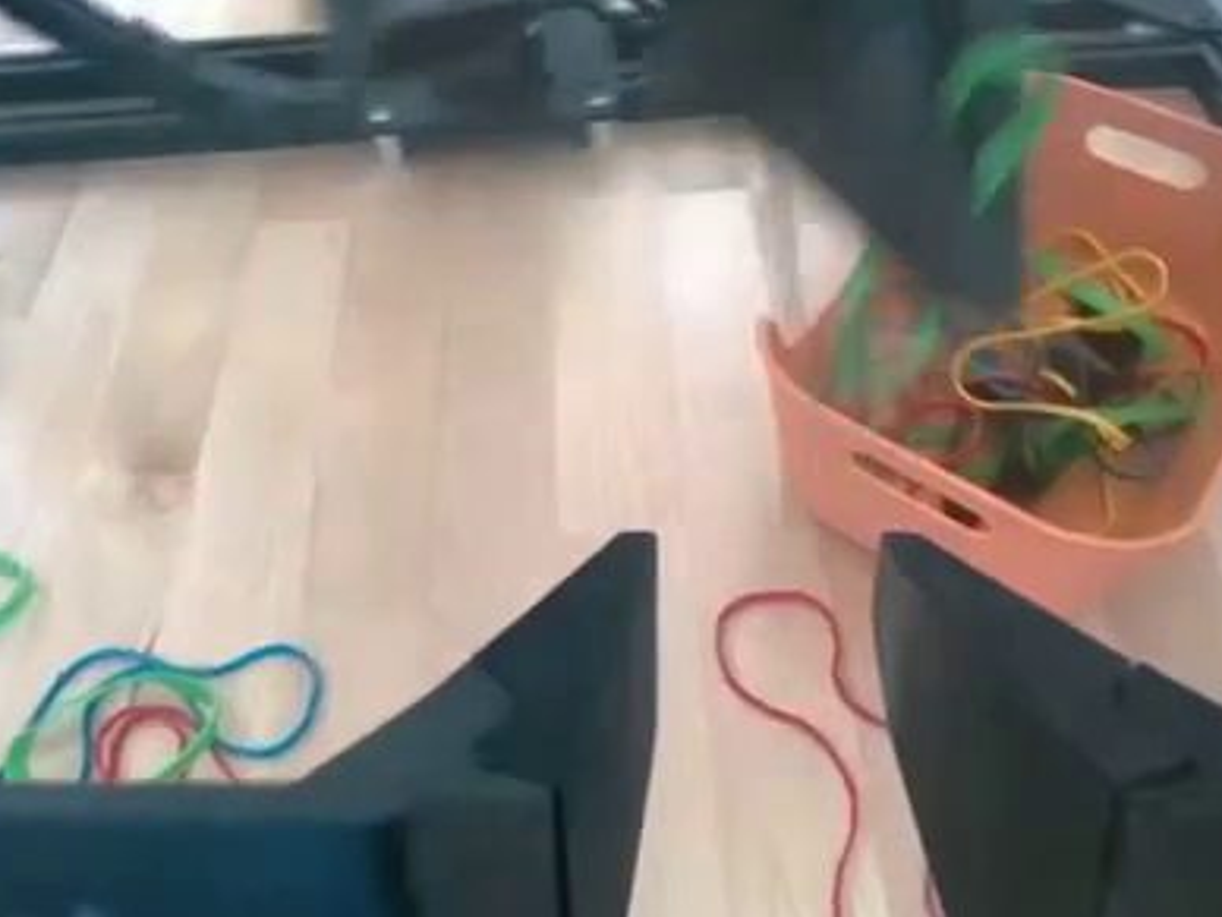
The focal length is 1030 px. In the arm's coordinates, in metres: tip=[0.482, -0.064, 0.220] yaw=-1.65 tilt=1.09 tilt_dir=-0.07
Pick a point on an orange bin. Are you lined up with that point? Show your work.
Orange bin: at (1047, 345)
Going straight down, the gripper lands: below the picture
Error right in the picture ~ 0.131 m
Error up in the picture ~ 0.227 m
Picture right, in the arm's axes = (cos(yaw), sin(yaw)) = (cos(-1.65), sin(-1.65)) = (-0.079, -0.997)
Picture up, in the arm's axes = (-sin(yaw), cos(yaw)) = (0.997, -0.079)
Move = error right * picture right + error up * picture up = 0.131 * (-0.079, -0.997) + 0.227 * (0.997, -0.079) = (0.216, -0.149) m
Goal = tip + move = (0.482, -0.064) + (0.216, -0.149) = (0.698, -0.213) m
Distance to move = sqrt(0.216**2 + (-0.149)**2) = 0.262 m
Lined up (within 0.02 m)? 0.262 >= 0.02, so no
